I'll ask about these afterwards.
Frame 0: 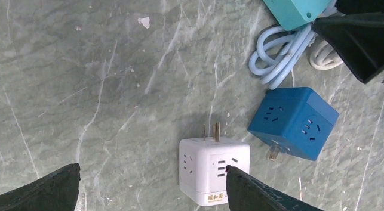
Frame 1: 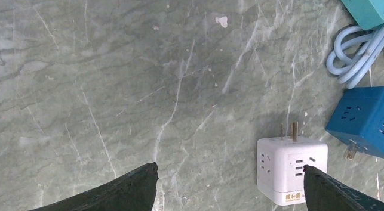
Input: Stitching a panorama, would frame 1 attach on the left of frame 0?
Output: yes
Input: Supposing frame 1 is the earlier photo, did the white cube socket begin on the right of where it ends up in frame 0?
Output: yes
